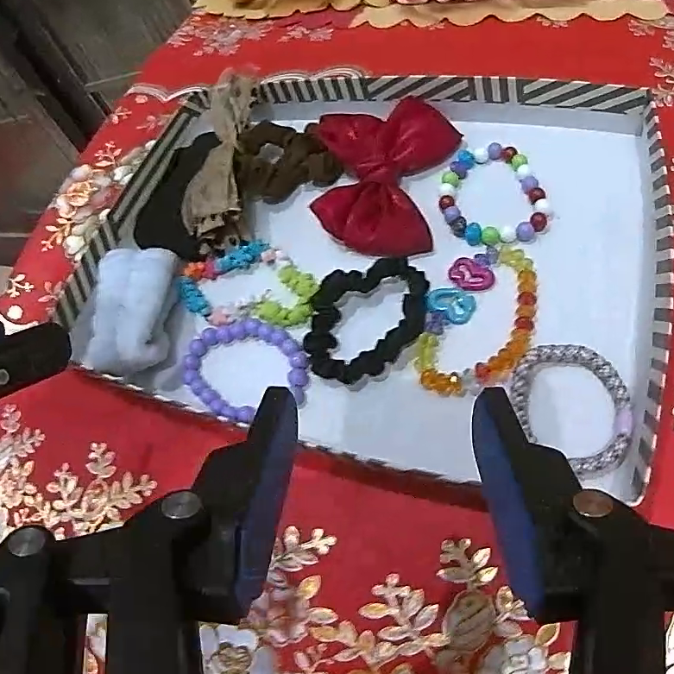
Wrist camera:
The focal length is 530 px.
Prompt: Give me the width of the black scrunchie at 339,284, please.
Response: About 6.2 centimeters

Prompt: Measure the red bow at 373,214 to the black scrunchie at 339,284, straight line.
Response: About 4.9 centimeters

